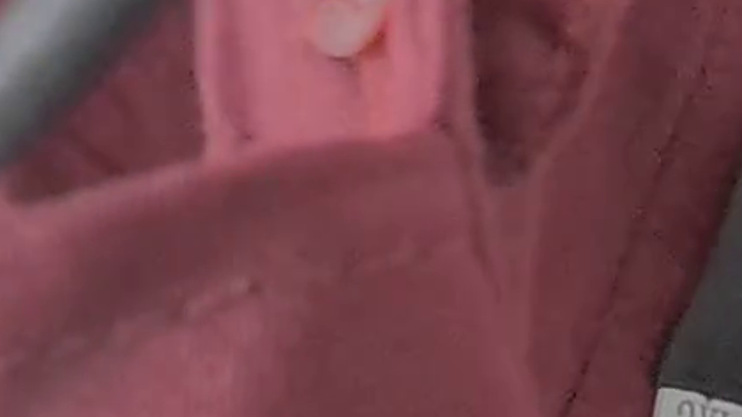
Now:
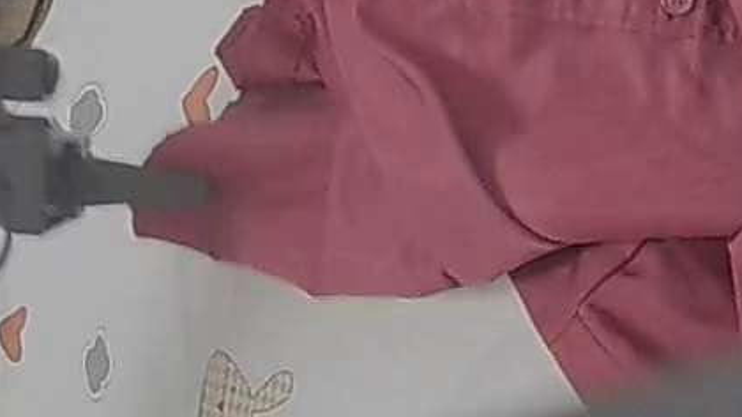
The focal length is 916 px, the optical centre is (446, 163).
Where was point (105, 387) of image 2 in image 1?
out of view
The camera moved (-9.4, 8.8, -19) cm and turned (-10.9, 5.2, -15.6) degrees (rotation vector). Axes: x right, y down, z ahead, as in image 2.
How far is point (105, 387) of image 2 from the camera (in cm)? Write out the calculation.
Same point in image 1: out of view, so can't triangulate
Estimated depth ≈ 58.5 cm
